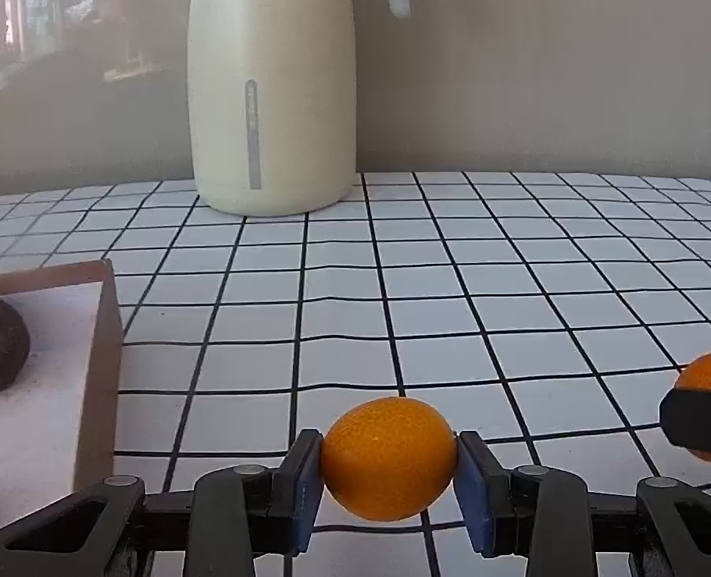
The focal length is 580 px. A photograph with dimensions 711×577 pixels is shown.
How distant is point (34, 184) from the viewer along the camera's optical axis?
0.55m

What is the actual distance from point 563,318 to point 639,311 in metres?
0.05

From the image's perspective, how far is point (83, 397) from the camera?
0.18 meters

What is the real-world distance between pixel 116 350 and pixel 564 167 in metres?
0.47

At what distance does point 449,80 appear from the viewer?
526mm

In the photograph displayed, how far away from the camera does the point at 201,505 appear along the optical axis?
87 mm

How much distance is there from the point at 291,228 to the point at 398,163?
0.18m

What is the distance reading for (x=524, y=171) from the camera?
568 mm

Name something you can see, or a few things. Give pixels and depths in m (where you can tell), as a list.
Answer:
- smooth orange citrus fruit (389, 458): 0.132 m
- cream thermal jug (274, 62): 0.385 m
- grid-patterned tablecloth (548, 273): 0.353 m
- shallow cardboard box (104, 359)

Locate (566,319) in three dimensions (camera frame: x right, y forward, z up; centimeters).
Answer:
(11.5, 30.4, -1.7)

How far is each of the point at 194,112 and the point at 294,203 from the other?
106mm

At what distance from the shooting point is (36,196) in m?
0.51

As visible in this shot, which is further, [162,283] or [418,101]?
[418,101]

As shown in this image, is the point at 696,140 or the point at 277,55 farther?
the point at 696,140

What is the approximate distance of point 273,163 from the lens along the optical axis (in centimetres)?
41.2

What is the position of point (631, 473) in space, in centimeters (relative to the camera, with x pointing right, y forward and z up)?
(10.7, 20.2, -7.2)

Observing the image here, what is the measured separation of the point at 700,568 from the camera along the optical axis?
0.200ft

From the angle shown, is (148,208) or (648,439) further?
(148,208)
